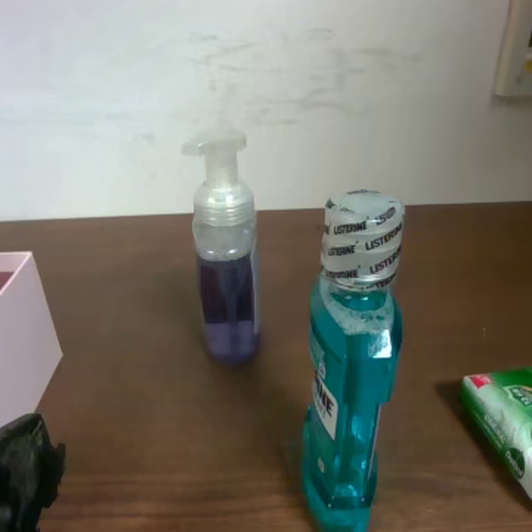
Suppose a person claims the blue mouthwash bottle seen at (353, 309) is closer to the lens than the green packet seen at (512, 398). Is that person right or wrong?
right
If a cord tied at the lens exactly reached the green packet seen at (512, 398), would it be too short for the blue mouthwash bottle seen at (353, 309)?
no
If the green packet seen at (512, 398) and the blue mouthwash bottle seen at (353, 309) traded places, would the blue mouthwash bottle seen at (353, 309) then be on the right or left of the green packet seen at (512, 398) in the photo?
right
